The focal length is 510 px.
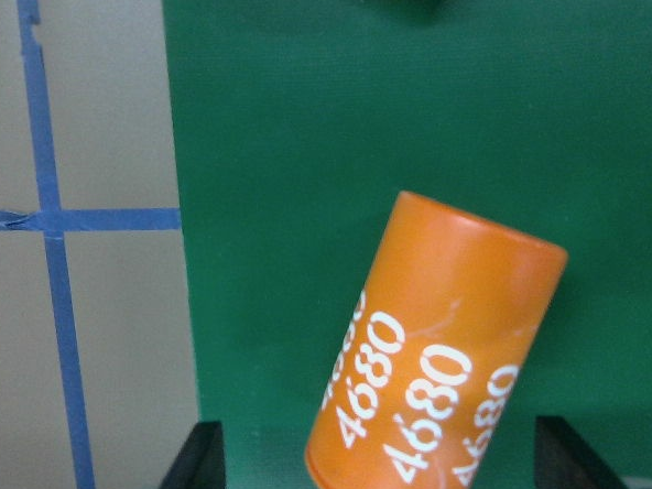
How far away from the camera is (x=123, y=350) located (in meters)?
0.250

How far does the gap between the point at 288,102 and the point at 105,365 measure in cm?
17.0

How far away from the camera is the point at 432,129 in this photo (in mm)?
152

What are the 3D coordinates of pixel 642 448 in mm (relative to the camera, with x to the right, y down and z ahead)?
(100, 64, 158)

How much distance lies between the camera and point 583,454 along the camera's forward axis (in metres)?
0.120

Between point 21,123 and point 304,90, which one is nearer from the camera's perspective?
point 304,90

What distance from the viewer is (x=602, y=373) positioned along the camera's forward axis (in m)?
0.156

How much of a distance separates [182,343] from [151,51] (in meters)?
0.133

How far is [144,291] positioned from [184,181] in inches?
3.99

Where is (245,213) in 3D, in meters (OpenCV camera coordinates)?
(-0.025, -0.010, 0.161)

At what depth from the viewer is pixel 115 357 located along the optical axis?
0.824 feet

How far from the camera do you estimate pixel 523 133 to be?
0.489 ft

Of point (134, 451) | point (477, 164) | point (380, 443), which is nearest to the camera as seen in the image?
point (380, 443)

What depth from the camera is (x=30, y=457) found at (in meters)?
0.266

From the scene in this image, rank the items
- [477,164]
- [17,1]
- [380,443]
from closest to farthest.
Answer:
[380,443], [477,164], [17,1]

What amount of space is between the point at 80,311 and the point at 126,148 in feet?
0.269

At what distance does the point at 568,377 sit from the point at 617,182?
6.1 centimetres

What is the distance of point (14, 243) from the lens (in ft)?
0.812

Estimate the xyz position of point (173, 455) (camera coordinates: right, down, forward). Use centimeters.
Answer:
(-7.6, 10.5, 25.6)

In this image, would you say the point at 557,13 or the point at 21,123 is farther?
the point at 21,123

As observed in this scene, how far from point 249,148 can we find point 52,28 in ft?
0.452

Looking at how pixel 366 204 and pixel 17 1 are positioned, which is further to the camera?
pixel 17 1

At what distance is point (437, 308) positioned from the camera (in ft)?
0.399
